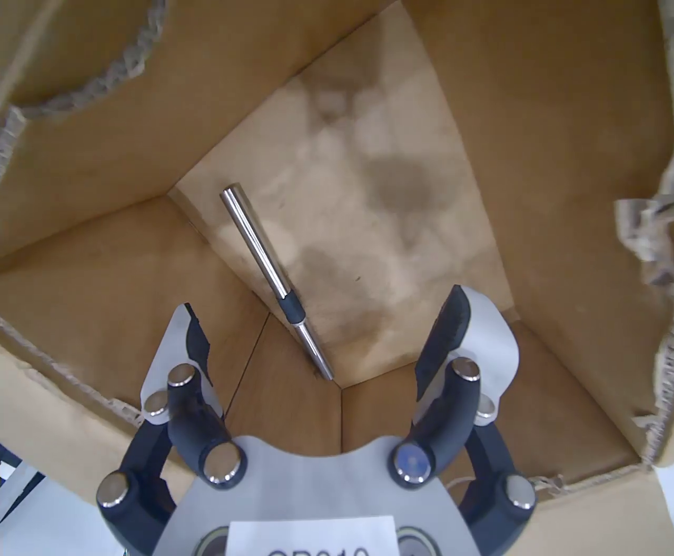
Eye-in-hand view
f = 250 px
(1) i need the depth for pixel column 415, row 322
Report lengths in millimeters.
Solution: 271 millimeters.
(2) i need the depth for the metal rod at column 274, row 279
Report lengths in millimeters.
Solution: 236 millimeters.
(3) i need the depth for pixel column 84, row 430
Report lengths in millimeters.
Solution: 116 millimeters.
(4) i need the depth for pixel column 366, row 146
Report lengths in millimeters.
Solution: 189 millimeters.
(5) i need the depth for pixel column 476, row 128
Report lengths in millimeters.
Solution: 149 millimeters.
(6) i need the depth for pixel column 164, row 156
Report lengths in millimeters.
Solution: 150 millimeters.
